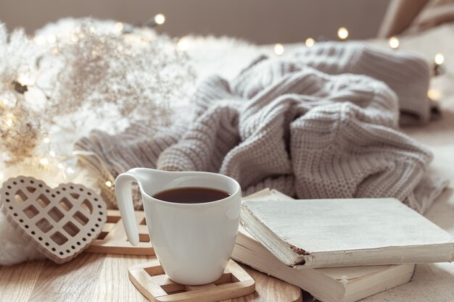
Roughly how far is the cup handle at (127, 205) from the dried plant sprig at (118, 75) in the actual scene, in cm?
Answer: 31.3 centimetres
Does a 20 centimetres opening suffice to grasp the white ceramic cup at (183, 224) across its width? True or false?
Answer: True
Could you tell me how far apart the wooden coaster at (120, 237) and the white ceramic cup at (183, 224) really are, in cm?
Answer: 17.3 centimetres
